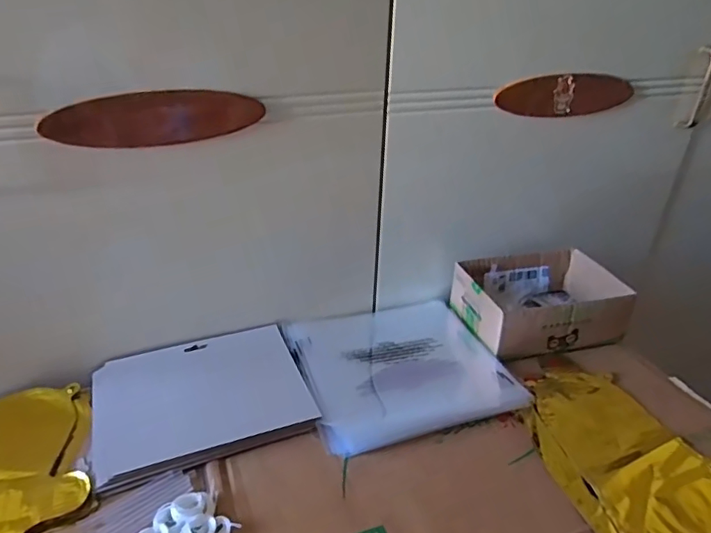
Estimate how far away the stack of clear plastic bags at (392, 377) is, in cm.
60.9
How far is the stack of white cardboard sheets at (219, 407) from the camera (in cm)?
55.2
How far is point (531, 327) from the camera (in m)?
0.64
